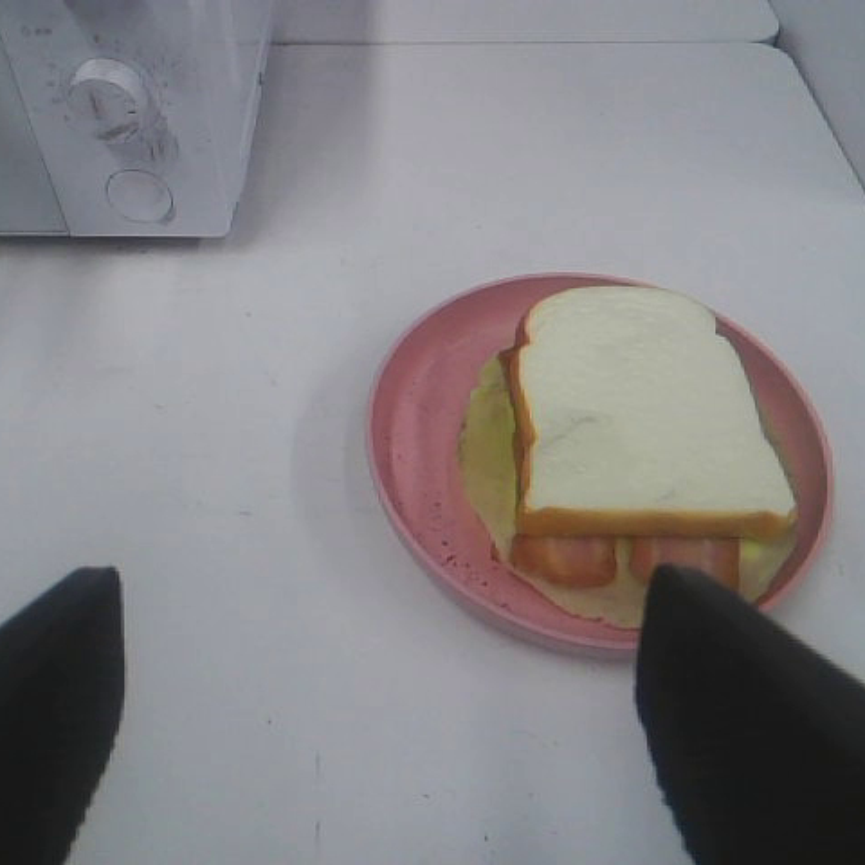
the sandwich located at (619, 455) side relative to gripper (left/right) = Right.
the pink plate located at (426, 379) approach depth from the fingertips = 332 millimetres.
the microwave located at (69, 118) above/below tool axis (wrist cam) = 41 millimetres up.
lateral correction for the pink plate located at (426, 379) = Right.
